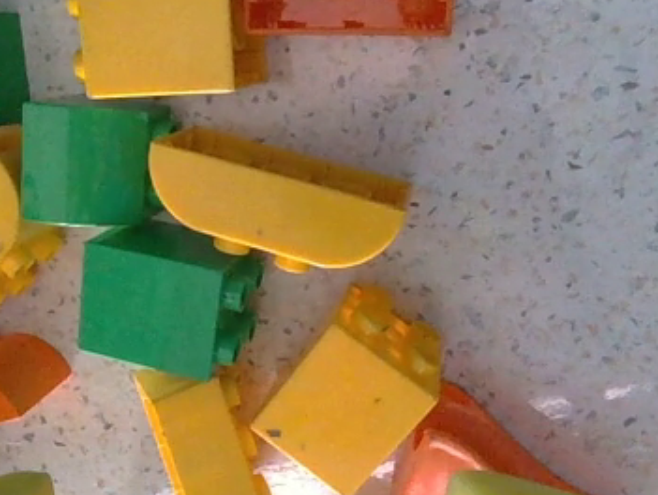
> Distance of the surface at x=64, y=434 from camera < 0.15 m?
no
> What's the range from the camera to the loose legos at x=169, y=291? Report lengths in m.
Depth: 0.185 m.
